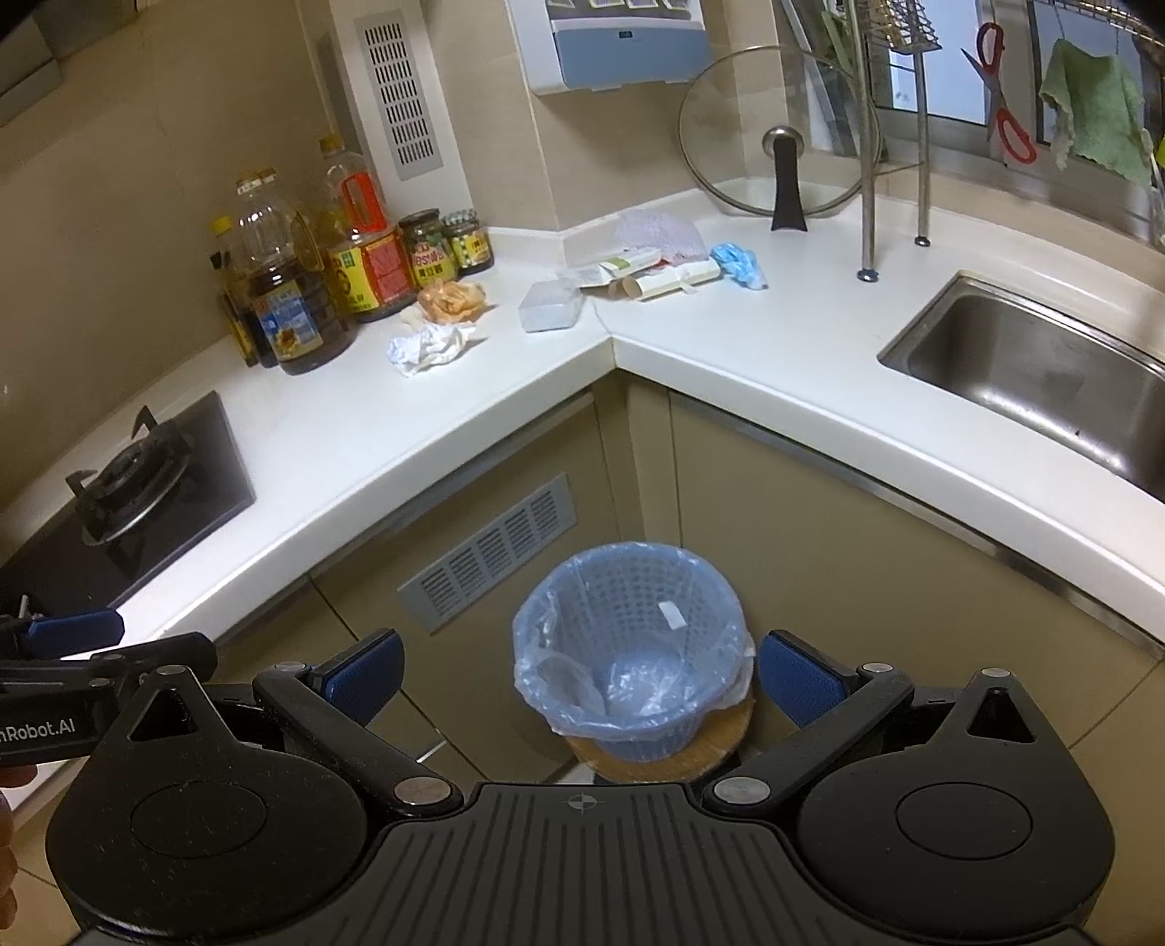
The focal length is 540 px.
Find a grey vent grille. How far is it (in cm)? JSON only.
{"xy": [519, 533], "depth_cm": 59.7}
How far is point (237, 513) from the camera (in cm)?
43.4
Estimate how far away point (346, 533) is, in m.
0.426
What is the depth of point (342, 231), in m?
0.638
